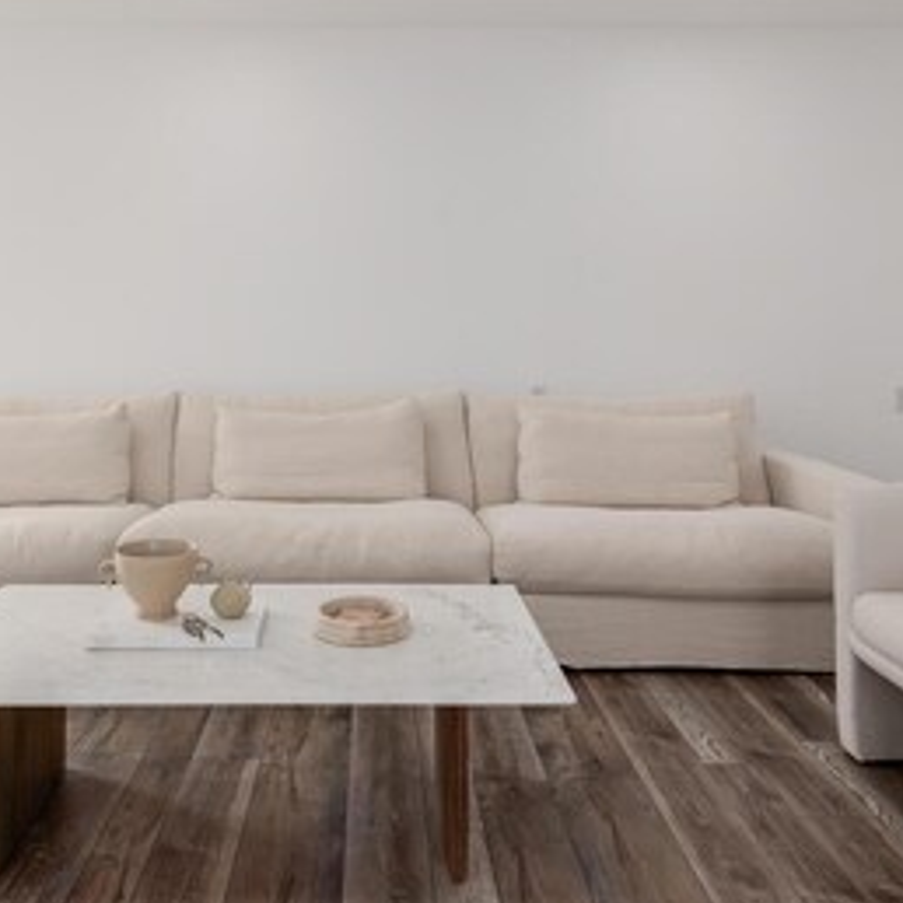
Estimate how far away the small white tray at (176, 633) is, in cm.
209.2
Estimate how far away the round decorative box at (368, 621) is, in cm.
208.6
